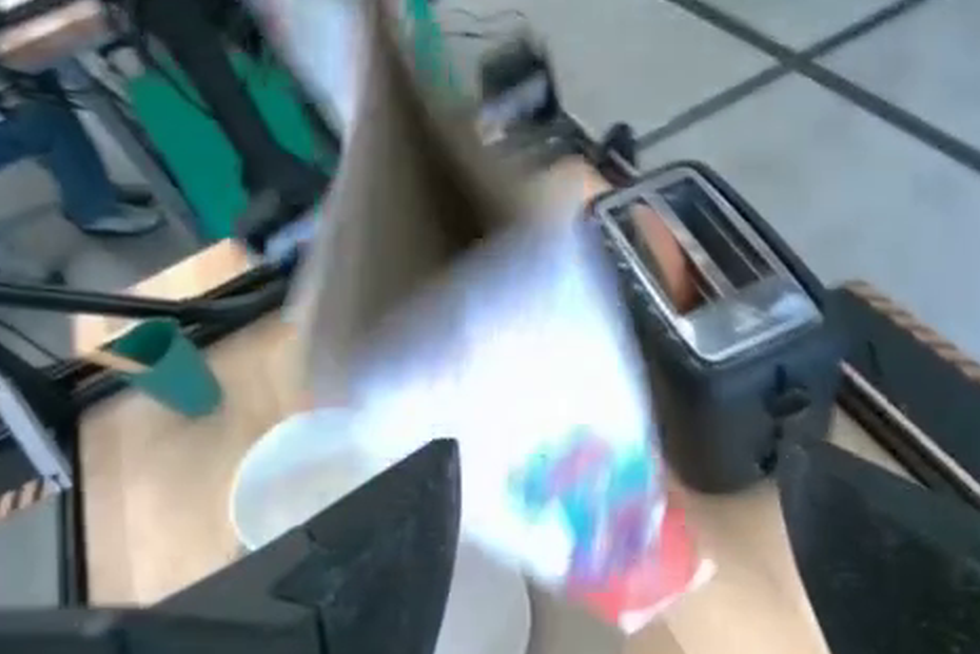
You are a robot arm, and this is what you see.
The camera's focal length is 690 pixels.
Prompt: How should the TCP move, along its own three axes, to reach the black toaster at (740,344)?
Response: Right 12.5 centimetres, down 9.8 centimetres, forward 35.7 centimetres.

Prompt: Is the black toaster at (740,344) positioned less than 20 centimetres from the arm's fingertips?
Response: No.

